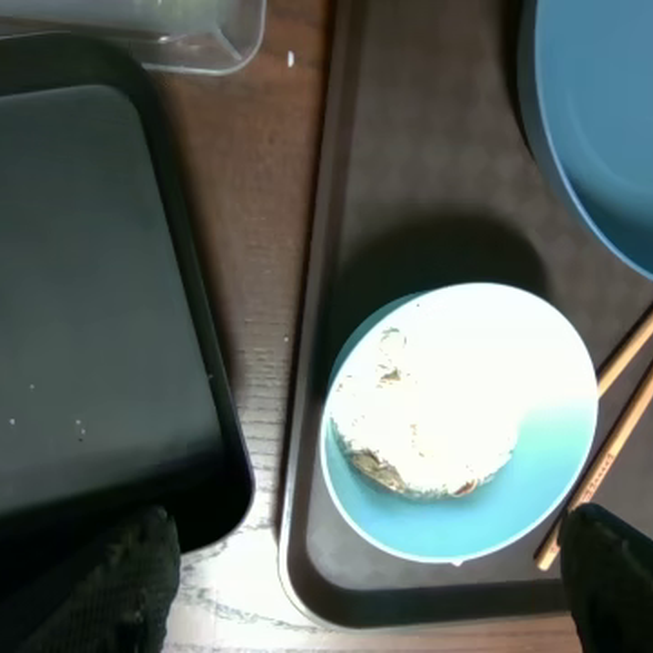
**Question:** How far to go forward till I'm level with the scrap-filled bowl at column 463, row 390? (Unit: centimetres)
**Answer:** About 16.0 cm

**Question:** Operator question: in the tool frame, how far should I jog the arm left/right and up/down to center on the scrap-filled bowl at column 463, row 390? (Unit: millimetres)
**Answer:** 45 mm right, 73 mm down

